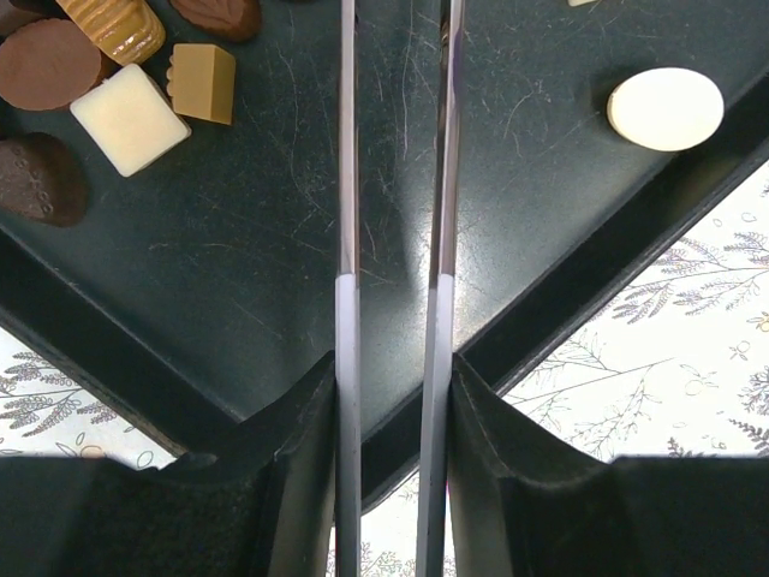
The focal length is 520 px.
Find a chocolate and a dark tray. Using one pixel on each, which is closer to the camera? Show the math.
Chocolate: pixel (23, 168), depth ≈ 17.1 cm
Dark tray: pixel (168, 297), depth ≈ 20.2 cm
Comparison: 17.1 < 20.2
Closer to the camera: chocolate
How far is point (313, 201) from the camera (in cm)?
19.7
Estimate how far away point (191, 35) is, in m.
0.177
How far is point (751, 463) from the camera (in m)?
0.034
